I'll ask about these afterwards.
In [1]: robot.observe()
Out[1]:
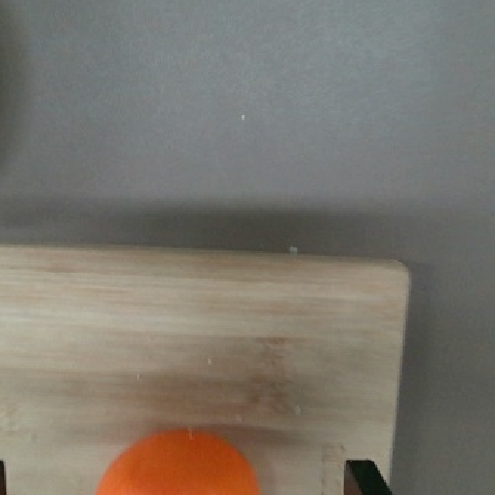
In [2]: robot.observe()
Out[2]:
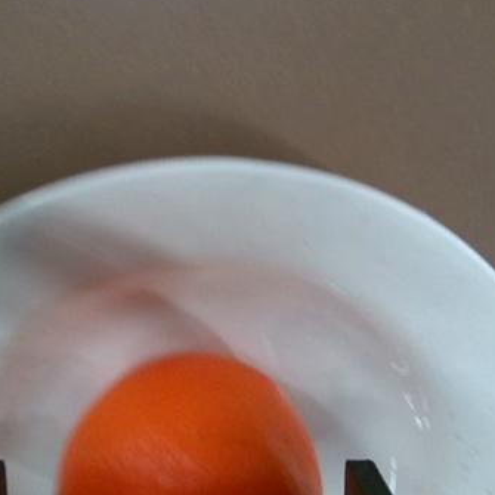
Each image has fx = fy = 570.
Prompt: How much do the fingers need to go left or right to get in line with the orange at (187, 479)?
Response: 0.4 centimetres right.

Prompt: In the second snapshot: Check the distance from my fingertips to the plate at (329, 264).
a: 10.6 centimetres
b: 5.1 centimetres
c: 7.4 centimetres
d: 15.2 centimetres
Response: c: 7.4 centimetres

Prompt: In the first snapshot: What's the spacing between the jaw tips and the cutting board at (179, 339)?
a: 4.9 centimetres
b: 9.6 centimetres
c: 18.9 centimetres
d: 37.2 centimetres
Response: b: 9.6 centimetres

